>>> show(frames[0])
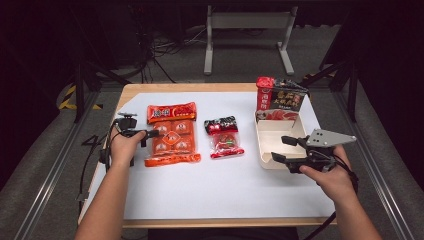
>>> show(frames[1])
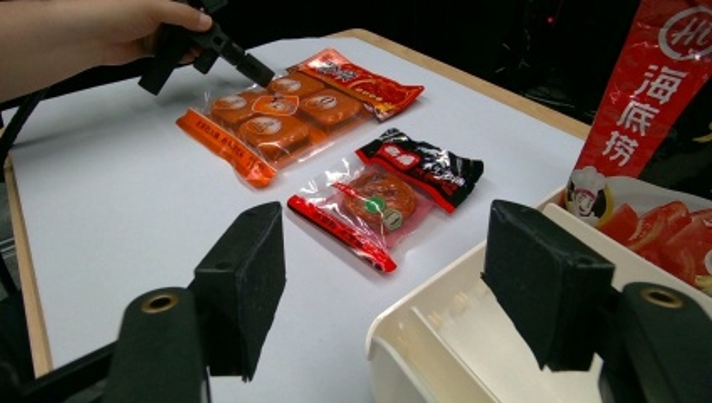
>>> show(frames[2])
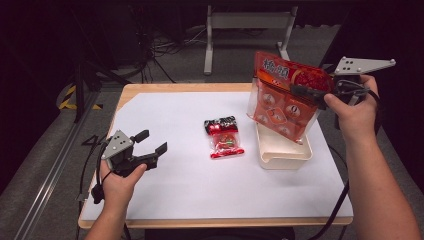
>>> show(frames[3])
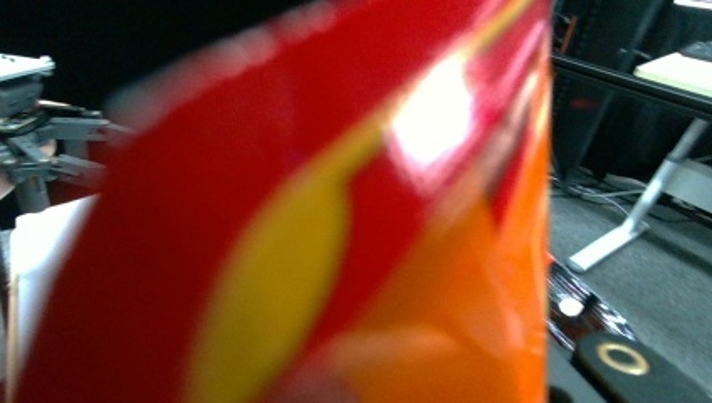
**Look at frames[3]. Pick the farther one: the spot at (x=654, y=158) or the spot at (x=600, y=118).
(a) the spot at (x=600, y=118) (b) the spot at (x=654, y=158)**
(b)

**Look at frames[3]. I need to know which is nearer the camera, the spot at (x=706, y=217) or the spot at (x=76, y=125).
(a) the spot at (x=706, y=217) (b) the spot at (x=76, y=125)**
(b)

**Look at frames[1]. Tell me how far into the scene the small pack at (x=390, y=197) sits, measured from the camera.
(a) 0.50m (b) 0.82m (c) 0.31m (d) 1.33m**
(c)

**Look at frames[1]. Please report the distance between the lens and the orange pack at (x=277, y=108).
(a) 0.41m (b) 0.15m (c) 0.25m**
(a)

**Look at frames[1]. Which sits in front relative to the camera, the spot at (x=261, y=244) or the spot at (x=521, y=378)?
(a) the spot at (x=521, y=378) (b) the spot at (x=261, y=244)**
(b)

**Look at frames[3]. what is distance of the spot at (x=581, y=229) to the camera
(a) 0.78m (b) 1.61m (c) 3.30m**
(b)

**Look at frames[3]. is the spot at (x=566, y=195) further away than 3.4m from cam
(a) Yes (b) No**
(b)

